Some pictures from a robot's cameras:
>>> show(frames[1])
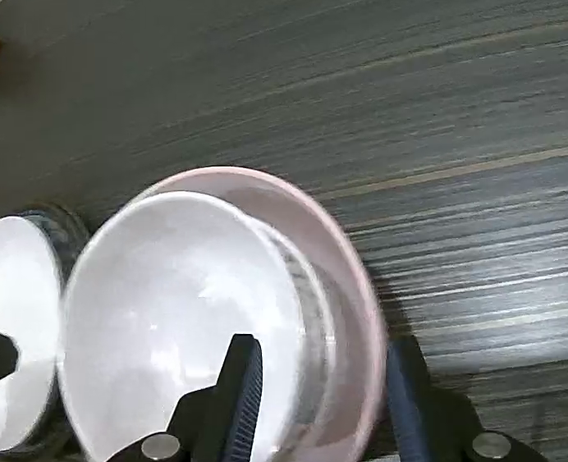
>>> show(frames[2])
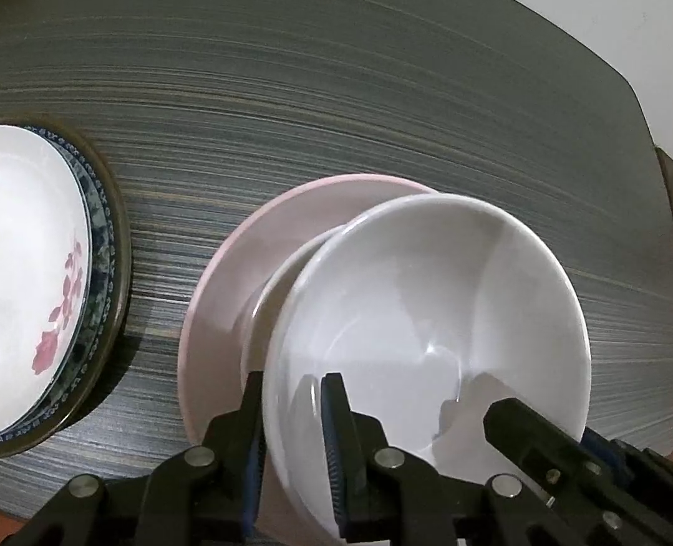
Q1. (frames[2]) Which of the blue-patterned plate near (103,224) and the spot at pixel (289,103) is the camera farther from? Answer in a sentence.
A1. Comparing how far the blue-patterned plate near (103,224) and the spot at pixel (289,103) are from the camera, the farther is the spot at pixel (289,103).

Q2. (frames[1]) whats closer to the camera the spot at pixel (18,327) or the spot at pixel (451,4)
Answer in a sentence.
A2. Looking at the spot at pixel (18,327) and the spot at pixel (451,4), the camera sits closer to the spot at pixel (451,4).

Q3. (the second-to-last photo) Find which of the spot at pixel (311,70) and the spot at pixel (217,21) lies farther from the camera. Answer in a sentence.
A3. Between the spot at pixel (311,70) and the spot at pixel (217,21), the object deeper in the scene is the spot at pixel (217,21).

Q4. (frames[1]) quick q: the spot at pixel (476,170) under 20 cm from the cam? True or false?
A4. False.

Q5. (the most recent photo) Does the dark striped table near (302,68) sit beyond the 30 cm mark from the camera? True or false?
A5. False.

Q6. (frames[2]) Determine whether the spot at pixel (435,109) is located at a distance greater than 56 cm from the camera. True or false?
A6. False.

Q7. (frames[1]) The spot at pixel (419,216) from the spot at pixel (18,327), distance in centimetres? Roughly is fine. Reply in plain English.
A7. Straight-line distance, the spot at pixel (419,216) to the spot at pixel (18,327): 31 cm.

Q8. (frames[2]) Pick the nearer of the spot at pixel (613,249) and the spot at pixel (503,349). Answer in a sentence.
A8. Between the spot at pixel (613,249) and the spot at pixel (503,349), the one that comes first in depth is the spot at pixel (503,349).

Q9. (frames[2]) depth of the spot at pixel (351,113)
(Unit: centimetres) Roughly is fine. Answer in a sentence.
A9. The spot at pixel (351,113) appears at a camera distance of 22 cm.

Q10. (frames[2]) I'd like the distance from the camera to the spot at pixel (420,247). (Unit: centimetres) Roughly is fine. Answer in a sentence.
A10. In camera coordinates, the spot at pixel (420,247) has a depth of 15 cm.

